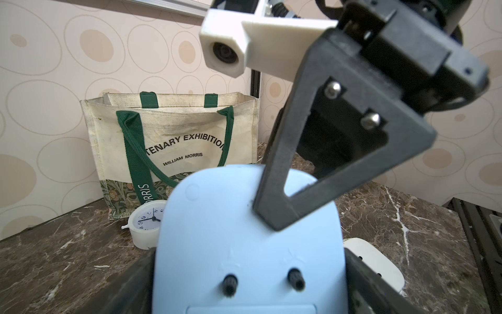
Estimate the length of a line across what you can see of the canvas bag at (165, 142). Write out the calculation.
Actual size ≈ 33.1 cm
Endpoints: (94, 160), (257, 121)
Apparent size = √((257 - 94)² + (160 - 121)²) = 168 px
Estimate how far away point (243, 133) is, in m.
0.396
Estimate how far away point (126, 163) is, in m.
0.333
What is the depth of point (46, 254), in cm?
31.3
